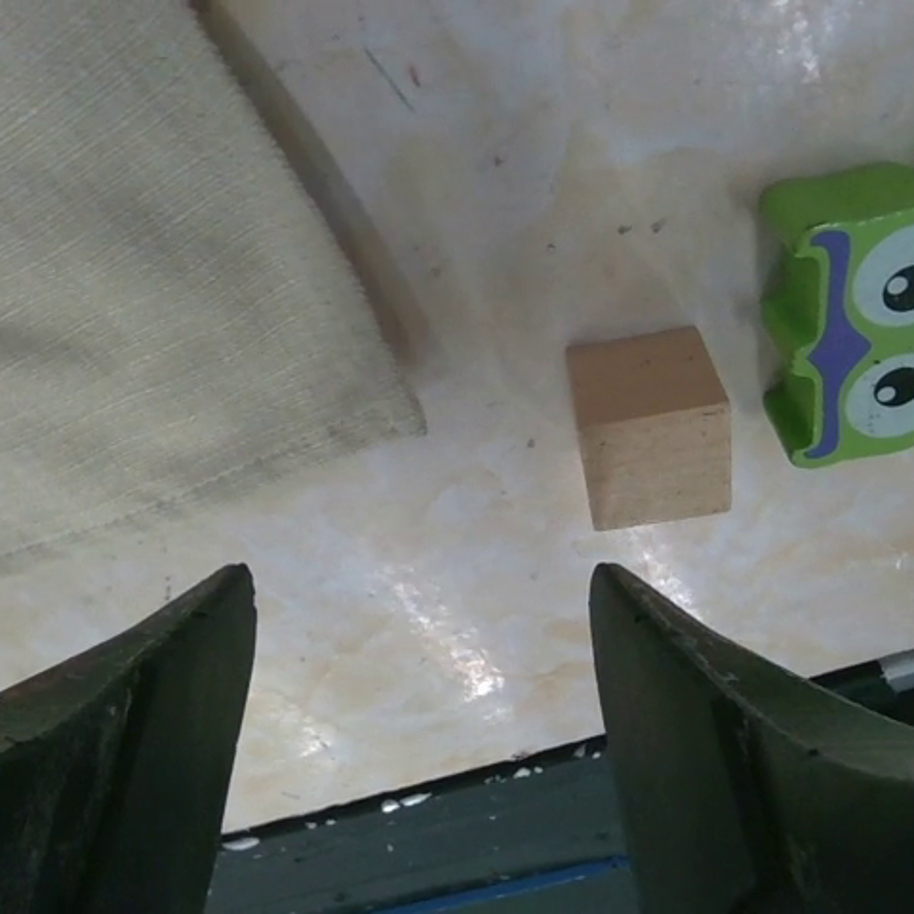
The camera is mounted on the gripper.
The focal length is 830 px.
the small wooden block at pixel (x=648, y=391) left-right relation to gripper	Right
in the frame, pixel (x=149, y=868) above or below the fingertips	Below
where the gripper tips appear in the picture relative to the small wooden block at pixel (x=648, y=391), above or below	Below
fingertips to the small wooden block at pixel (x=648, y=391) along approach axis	20 millimeters
